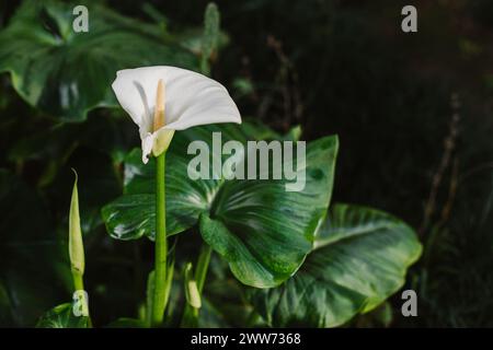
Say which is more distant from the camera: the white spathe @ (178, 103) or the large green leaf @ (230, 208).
Of the white spathe @ (178, 103) and the large green leaf @ (230, 208), the more remote from the camera is the large green leaf.
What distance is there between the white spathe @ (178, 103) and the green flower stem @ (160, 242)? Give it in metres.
A straight line from the white spathe @ (178, 103) to the green flower stem @ (160, 242) would be 0.160 m long.
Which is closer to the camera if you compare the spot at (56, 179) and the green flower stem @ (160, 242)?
The nearer to the camera, of the spot at (56, 179) and the green flower stem @ (160, 242), is the green flower stem @ (160, 242).
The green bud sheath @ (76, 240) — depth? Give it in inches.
The green bud sheath @ (76, 240) is at a depth of 42.8 in.
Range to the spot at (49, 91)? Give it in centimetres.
The distance from the camera to the spot at (49, 91) is 132.7 cm.
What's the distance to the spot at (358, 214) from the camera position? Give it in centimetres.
From the lens, the spot at (358, 214) is about 140.3 cm away.
